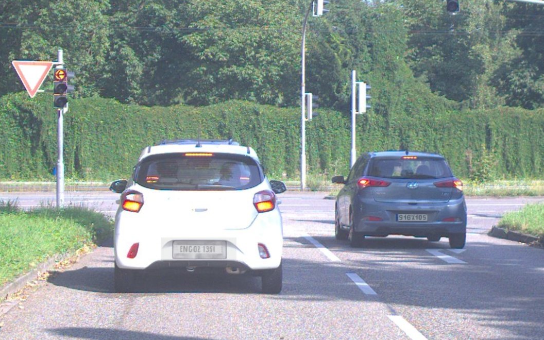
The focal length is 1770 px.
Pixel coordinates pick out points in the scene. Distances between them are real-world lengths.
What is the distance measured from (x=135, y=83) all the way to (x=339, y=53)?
10476 mm

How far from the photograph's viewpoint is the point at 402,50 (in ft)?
232

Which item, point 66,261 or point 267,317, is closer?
point 267,317

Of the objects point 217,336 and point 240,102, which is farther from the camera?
point 240,102

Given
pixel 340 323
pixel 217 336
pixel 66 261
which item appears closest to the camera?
pixel 217 336

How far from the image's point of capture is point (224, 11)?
74828 millimetres

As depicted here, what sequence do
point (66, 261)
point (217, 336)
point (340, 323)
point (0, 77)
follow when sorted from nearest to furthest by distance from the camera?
point (217, 336) → point (340, 323) → point (66, 261) → point (0, 77)

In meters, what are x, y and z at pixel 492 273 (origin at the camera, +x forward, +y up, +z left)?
(21.26, -1.23, -2.66)

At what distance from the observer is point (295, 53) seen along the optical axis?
72297 mm

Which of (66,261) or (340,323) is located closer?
(340,323)

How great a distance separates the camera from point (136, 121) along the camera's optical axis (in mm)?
68868

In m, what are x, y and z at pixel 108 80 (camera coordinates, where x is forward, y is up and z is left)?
(75.84, 3.84, 7.02)

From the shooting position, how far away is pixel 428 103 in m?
70.5

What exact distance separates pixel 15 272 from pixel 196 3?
191 feet

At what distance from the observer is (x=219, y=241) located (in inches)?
673

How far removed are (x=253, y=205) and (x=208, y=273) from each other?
882mm

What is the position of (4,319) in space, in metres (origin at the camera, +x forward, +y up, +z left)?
(14.99, -1.26, 2.27)

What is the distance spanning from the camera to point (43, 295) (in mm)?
17332

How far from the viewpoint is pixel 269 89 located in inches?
2856

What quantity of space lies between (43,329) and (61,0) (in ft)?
180

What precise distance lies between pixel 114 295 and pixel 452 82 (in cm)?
6170

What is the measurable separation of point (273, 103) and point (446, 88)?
25.8 ft

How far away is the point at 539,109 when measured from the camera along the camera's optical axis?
71.6 metres
